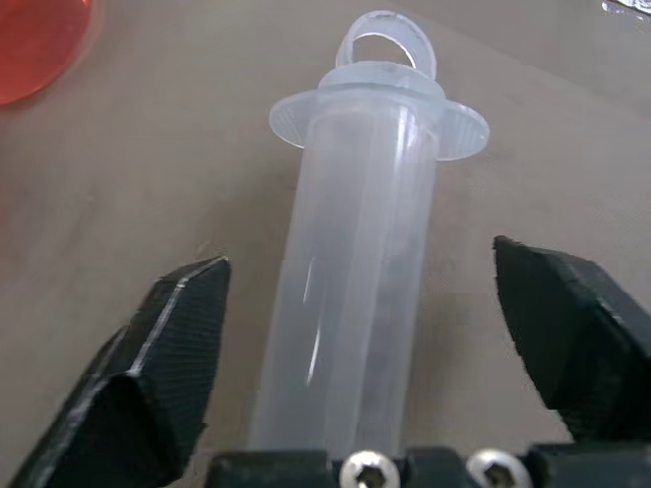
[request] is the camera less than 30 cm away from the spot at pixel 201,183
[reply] yep
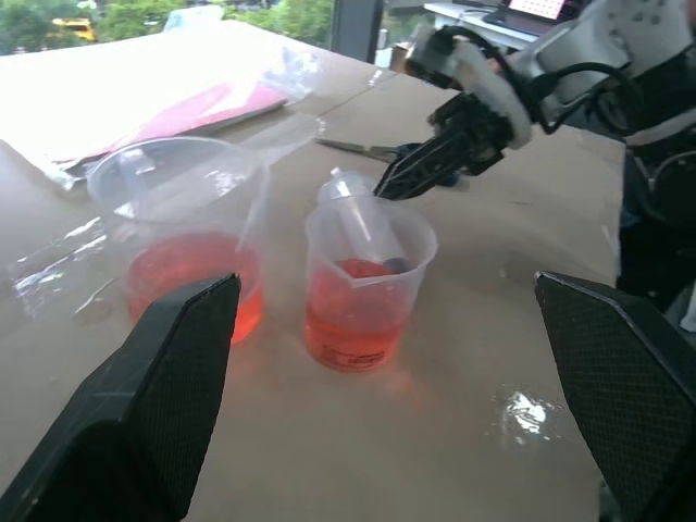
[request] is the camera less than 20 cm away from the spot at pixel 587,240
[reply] nope
